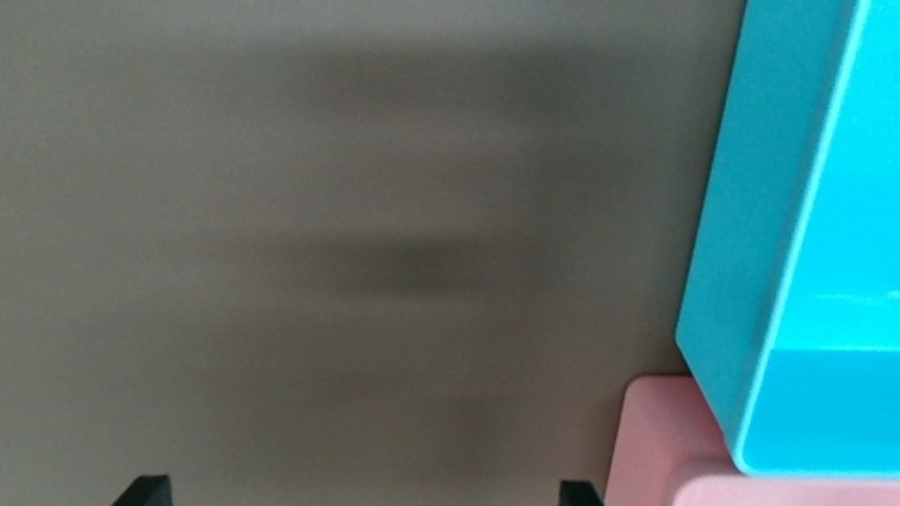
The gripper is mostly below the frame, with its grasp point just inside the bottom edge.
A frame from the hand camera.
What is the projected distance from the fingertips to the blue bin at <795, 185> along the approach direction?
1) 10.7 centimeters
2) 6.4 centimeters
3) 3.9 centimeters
1)
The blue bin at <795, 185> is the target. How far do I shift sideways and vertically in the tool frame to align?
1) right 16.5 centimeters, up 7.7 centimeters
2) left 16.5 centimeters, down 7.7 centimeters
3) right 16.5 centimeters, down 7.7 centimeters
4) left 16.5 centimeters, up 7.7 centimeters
1)
